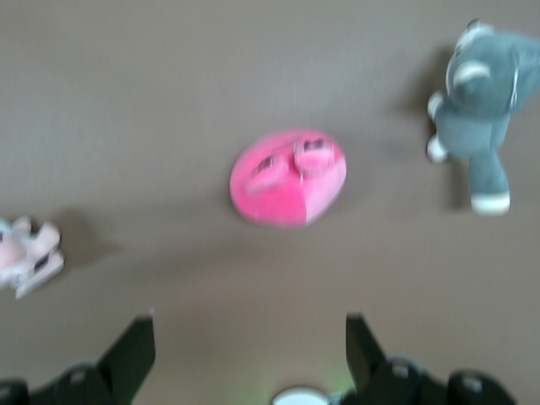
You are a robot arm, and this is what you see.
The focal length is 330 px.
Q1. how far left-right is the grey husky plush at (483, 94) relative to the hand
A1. 0.293 m to the right

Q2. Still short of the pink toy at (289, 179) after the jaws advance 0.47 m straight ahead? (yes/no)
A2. no

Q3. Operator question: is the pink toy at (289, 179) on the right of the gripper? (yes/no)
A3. yes

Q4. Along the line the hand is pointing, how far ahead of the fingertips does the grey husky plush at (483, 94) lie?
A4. 0.283 m

